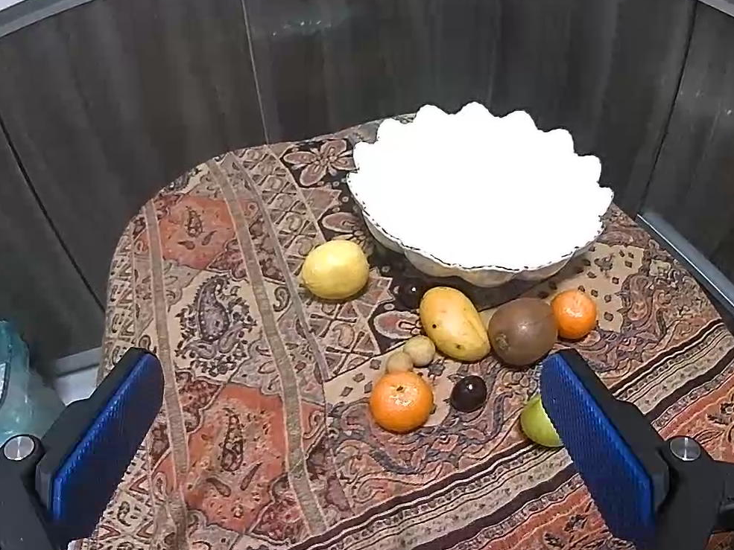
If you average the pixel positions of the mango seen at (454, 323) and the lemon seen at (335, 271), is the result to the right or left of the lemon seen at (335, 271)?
Right.
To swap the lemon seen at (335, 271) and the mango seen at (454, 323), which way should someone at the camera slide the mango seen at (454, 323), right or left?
Left.
